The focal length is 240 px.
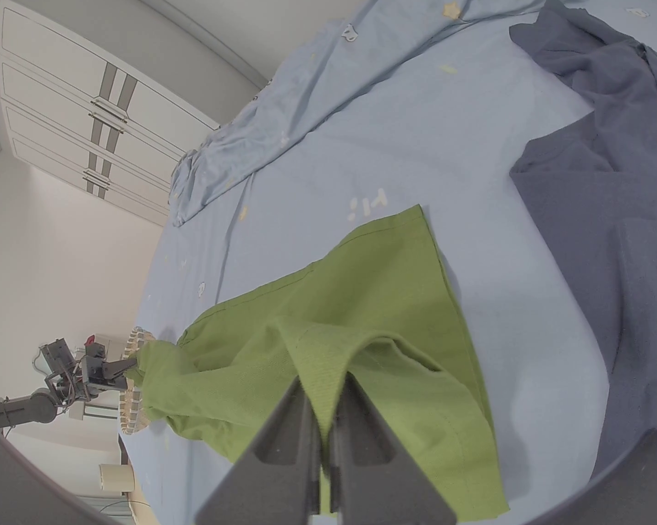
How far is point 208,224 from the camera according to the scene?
23.31 inches

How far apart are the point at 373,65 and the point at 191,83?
1.082 m

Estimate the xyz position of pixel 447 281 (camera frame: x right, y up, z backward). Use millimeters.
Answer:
(94, -16, -177)

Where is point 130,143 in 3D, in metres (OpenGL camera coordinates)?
(-1.180, 0.704, -1.039)

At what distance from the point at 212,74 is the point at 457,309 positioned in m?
1.512

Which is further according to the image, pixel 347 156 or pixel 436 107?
pixel 347 156

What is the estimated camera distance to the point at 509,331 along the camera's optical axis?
0.139 meters

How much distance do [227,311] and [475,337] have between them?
1.127 feet

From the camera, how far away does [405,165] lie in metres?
0.246

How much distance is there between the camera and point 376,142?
28.7 cm

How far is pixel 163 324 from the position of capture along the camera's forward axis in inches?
23.28

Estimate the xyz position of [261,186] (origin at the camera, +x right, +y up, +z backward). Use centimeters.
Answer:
(-13.6, 15.5, -46.0)

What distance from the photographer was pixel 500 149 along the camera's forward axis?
179mm

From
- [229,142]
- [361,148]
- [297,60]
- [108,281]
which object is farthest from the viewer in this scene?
[108,281]

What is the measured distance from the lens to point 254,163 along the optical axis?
503 millimetres

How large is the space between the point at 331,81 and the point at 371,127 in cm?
15.6

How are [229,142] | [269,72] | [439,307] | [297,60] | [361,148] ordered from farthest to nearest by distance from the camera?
[269,72]
[229,142]
[297,60]
[361,148]
[439,307]

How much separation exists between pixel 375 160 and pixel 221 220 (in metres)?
0.413

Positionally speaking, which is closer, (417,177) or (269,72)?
(417,177)

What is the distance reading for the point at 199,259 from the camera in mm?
545

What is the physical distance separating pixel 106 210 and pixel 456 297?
279.0 cm

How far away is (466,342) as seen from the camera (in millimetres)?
155

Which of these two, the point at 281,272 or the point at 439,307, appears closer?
the point at 439,307
